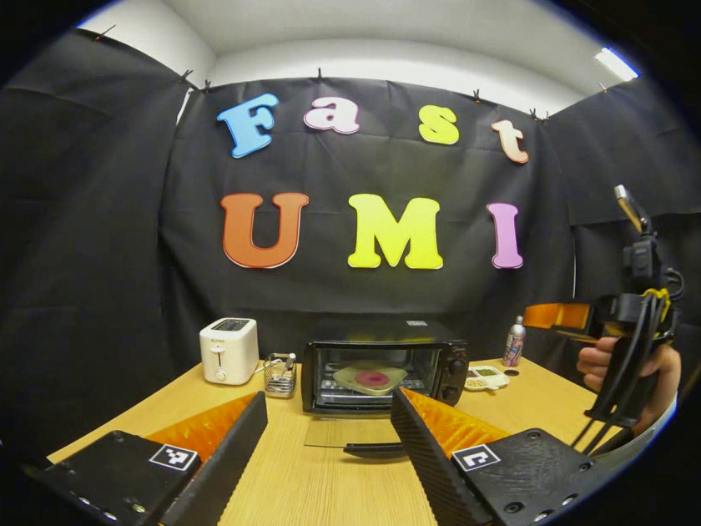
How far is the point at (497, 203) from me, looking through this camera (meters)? It's roughly 0.904 meters from the lens.
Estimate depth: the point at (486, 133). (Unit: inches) Somewhere near 36.6 inches.
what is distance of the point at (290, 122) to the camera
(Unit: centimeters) About 90.9 centimeters.
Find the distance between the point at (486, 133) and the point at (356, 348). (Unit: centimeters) They're about 111.5 centimeters apart.
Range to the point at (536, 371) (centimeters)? Its depth is about 59.9 centimeters.
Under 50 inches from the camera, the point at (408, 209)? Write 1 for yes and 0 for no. 1
